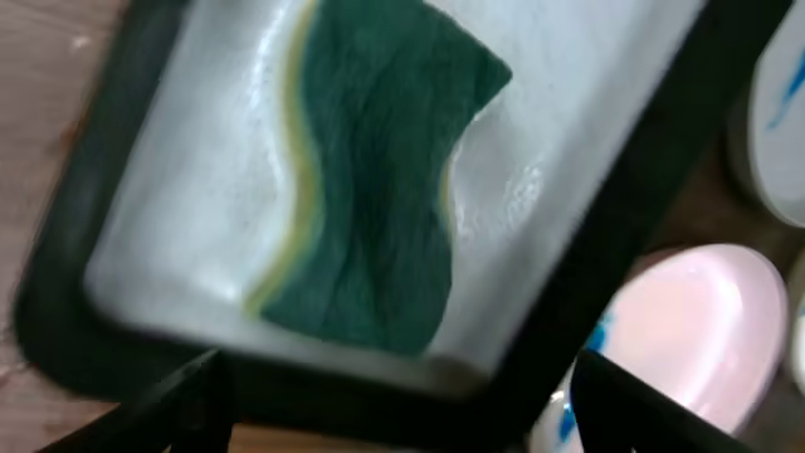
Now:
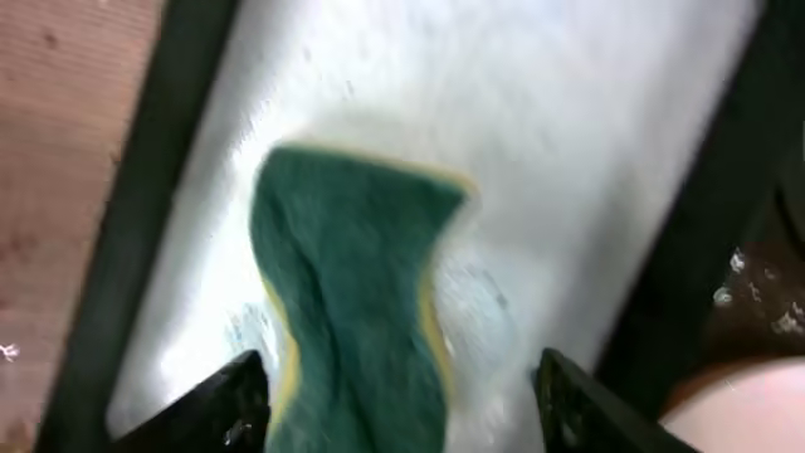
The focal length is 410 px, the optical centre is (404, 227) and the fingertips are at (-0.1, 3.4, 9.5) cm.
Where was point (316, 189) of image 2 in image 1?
[383, 27]
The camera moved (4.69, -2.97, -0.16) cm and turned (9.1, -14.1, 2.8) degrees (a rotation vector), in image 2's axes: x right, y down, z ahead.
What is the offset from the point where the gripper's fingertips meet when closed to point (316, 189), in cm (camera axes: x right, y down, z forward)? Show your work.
Match in image 1: (383, 27)
Lens distortion: small
Corrected for the turn = (383, 27) rotated by (-9.1, 14.1, -2.8) degrees = (475, 99)
Parallax in x = 475 - 316 = 159 px
Pixels from centre = 475 - 404 = 71 px
Depth = (focal length × move right - pixels from centre × move ahead) / parallax = (410 × 4.69 - 71 × (-0.16)) / 159 = (1922.9 - (-11.36)) / 159 = 1934.26 / 159 = 12.2 cm
Right of the camera = (x - centre x) × depth / focal length = (316 - 404) × 12.2 / 410 = -2.6 cm
Down from the camera = (y - centre y) × depth / focal length = (189 - 227) × 12.2 / 410 = -1.1 cm
Offset = (right, down, depth) - fingertips = (-2.6, -1.1, 12.2) - (-0.1, 3.4, 9.5) = (-2.5, -4.5, 2.7) cm
Between the fingers? no
